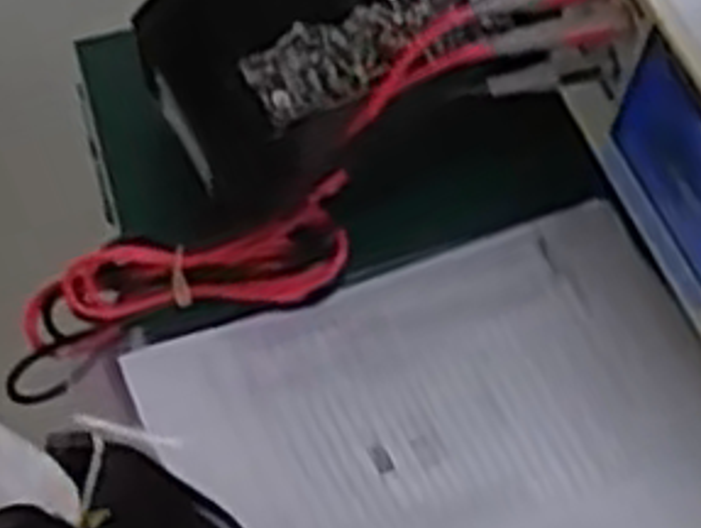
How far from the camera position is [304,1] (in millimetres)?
657

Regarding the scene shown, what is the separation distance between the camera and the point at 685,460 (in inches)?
22.31

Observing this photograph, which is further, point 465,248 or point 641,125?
point 465,248

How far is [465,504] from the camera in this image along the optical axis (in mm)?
556

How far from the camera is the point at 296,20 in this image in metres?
0.663

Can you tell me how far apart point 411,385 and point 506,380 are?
3.6cm

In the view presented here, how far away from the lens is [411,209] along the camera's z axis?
2.064 feet

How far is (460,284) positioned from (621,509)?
109 mm

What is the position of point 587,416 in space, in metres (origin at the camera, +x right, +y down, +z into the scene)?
(0.087, 0.056, 0.575)

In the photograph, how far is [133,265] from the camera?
0.575 metres

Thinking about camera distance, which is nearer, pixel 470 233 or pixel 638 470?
pixel 638 470

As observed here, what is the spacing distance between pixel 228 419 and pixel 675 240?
0.175 metres

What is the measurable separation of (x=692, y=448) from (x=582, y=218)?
0.367 feet

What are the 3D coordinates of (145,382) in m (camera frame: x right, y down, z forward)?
(-0.078, 0.045, 0.583)

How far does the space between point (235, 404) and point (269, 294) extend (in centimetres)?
4.4

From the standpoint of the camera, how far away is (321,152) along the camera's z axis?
564 millimetres

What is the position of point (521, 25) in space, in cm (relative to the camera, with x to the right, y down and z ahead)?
(5.9, -8.3, 53.5)

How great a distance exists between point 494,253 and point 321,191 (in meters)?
0.090

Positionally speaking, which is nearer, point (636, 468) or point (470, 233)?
point (636, 468)

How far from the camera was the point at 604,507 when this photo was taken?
1.819 feet

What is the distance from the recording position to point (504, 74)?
542 millimetres
